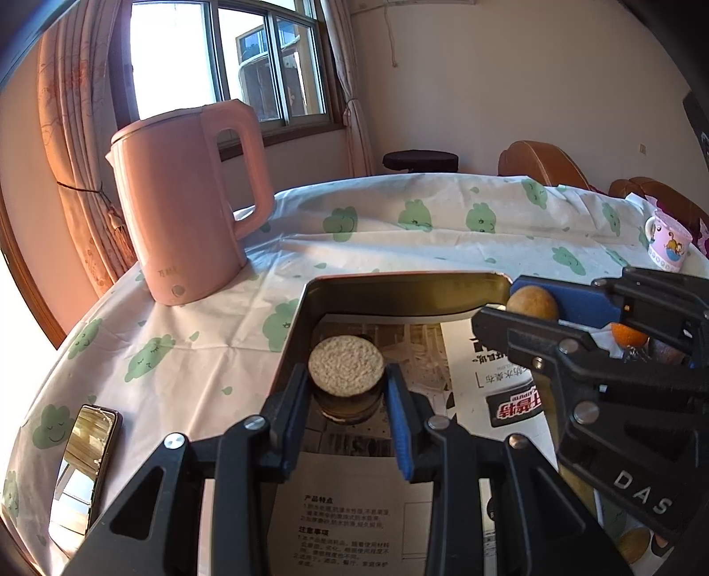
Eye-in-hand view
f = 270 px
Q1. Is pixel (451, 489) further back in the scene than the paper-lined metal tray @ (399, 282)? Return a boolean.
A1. False

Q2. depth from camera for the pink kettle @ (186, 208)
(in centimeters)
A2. 23.4

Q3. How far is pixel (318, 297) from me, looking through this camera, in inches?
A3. 8.0

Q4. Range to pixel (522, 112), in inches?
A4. 58.8

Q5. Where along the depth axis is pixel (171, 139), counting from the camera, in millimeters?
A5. 188

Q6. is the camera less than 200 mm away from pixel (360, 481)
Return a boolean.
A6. True

